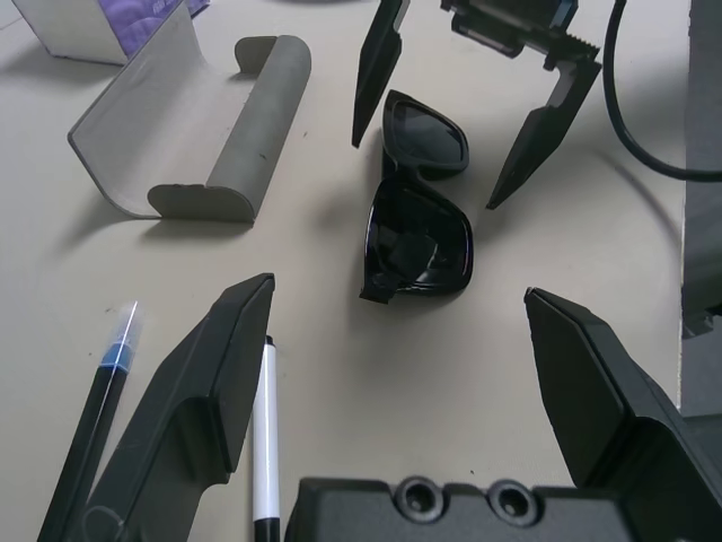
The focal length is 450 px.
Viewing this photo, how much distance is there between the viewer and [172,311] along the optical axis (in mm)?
218

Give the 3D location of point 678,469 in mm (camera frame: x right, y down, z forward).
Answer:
(52, 32, 71)

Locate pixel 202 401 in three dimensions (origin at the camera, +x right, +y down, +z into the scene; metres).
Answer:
(-0.027, 0.023, 0.078)

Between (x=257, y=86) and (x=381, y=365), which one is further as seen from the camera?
(x=257, y=86)

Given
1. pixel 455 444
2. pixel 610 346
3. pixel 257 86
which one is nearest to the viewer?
pixel 610 346

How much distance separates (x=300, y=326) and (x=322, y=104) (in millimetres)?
178

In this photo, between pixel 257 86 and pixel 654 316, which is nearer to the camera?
pixel 654 316

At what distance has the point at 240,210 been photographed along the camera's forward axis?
0.242 meters

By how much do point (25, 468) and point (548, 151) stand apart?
268 mm

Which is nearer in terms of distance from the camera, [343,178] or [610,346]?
[610,346]

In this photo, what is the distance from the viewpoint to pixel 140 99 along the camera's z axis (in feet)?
0.876

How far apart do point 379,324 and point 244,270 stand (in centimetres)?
7.7

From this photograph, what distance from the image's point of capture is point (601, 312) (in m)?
0.196

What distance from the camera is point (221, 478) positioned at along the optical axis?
0.297 feet

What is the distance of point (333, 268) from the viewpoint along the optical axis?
22.5 cm

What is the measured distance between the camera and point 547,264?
214 millimetres

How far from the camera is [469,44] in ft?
1.129

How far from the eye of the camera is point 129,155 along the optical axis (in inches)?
10.27

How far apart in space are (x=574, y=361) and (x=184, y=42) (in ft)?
1.084

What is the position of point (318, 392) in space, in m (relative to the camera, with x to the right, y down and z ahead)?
(-0.017, 0.050, 0.186)

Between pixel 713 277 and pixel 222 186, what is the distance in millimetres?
240

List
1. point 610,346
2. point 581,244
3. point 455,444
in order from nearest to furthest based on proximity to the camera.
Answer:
point 610,346
point 455,444
point 581,244

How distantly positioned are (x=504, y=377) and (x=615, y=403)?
4.13 inches
